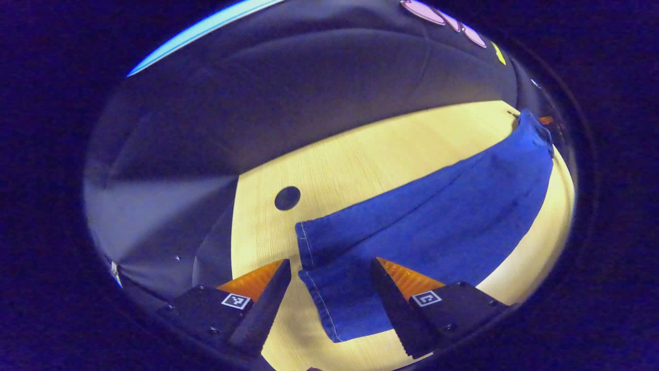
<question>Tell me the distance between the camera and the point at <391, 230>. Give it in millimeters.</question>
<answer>The point at <391, 230> is at a depth of 216 mm.</answer>
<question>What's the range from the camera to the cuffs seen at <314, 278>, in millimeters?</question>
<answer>From the look of it, the cuffs seen at <314, 278> are 202 mm from the camera.</answer>
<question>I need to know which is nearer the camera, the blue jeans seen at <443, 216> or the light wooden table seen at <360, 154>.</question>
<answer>Of the blue jeans seen at <443, 216> and the light wooden table seen at <360, 154>, the shallower in depth is the blue jeans.</answer>
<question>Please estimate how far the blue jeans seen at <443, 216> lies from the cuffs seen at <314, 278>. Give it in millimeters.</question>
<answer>The straight-line distance between the blue jeans seen at <443, 216> and the cuffs seen at <314, 278> is 217 mm.</answer>
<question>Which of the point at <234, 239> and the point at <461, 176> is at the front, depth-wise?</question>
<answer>Of the two, the point at <234, 239> and the point at <461, 176>, the one nearest the camera is the point at <461, 176>.</answer>
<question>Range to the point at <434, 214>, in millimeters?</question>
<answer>The range from the camera to the point at <434, 214> is 210 mm.</answer>
